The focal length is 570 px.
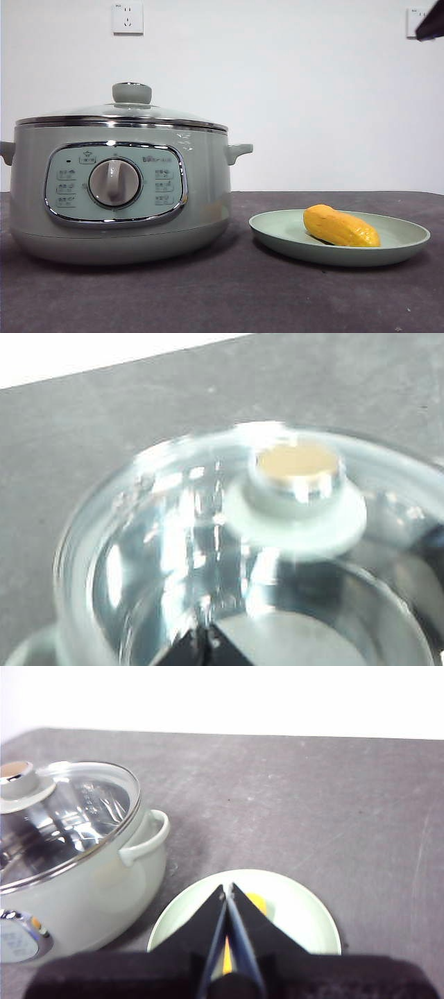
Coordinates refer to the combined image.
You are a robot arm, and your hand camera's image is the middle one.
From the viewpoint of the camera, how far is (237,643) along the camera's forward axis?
41.0 cm

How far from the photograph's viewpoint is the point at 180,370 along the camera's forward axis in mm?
799

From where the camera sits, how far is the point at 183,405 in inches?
28.32

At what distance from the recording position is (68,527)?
0.32 metres

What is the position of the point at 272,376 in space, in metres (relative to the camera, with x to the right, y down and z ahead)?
(0.066, -0.164, 0.779)

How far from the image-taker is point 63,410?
715mm

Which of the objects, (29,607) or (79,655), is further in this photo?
(29,607)

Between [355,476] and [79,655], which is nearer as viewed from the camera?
[79,655]

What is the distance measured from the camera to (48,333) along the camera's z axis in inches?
29.91

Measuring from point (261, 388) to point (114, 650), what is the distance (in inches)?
20.96

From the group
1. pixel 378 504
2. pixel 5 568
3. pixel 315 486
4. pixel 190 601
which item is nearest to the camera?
pixel 315 486

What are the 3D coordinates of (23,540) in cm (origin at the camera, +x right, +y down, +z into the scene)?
(-18.3, 3.8, 52.6)

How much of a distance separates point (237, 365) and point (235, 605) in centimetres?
46.7

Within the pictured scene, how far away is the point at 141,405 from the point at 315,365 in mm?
252

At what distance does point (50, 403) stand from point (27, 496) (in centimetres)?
19.6

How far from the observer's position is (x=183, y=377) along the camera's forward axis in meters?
0.78

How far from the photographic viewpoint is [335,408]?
70.6 cm

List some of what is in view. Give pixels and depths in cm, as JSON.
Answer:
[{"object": "lid", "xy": [297, 551], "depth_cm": 26.1}]
